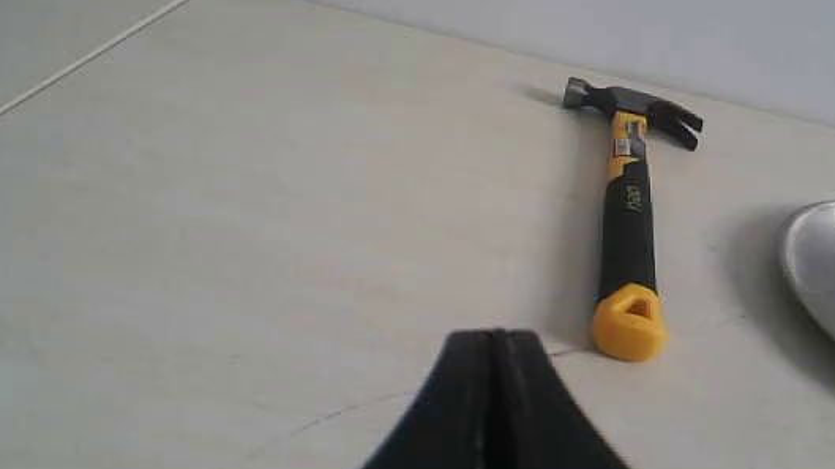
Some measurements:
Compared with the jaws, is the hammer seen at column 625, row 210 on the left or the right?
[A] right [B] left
A
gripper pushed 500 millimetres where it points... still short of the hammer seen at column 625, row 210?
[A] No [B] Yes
A
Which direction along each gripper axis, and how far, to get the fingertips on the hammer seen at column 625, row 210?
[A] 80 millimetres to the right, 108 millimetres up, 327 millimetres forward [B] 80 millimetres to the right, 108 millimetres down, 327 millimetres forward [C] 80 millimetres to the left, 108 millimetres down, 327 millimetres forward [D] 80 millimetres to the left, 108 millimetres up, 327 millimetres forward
B
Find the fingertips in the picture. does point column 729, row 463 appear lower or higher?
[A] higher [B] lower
B
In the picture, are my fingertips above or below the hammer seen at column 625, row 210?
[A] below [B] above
A
